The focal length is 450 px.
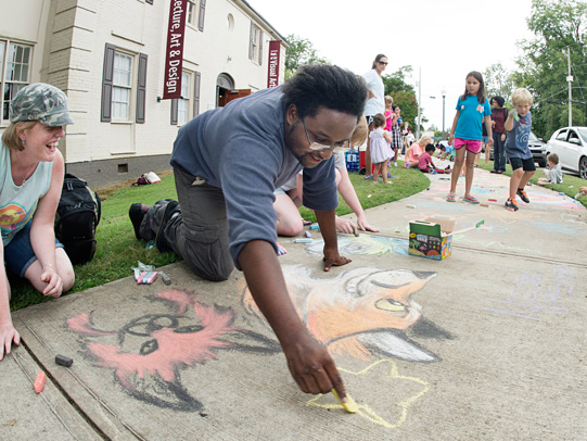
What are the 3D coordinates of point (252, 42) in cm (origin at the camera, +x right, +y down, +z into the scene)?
(-174, -780, 2035)

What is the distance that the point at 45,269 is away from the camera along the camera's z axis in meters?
2.70

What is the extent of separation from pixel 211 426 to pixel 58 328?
123 cm

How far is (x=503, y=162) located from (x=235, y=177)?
37.4 ft

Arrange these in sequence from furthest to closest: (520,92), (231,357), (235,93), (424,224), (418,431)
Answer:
1. (235,93)
2. (520,92)
3. (424,224)
4. (231,357)
5. (418,431)

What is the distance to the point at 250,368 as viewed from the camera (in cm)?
203

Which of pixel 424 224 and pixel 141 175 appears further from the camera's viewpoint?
pixel 141 175

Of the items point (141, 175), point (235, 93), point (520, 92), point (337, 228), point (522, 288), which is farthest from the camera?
point (235, 93)

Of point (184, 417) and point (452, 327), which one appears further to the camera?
point (452, 327)

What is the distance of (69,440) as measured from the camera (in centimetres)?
164

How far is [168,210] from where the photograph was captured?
12.1 ft

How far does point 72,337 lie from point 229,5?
17.6m

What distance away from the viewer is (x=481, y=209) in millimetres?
5704

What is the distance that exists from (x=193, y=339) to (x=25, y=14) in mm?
11166

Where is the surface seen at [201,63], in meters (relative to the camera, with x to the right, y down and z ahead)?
(-3.11, -5.38, 16.03)

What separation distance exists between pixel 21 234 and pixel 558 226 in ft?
16.2

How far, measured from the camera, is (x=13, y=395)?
1909 mm

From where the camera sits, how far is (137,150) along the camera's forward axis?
13.1m

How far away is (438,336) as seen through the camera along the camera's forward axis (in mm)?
2252

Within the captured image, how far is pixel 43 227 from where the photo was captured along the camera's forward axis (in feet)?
9.09

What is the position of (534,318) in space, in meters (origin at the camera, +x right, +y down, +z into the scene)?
(1.36, 0.56, 2.41)

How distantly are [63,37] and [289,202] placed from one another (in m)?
9.36

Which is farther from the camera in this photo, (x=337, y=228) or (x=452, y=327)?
(x=337, y=228)
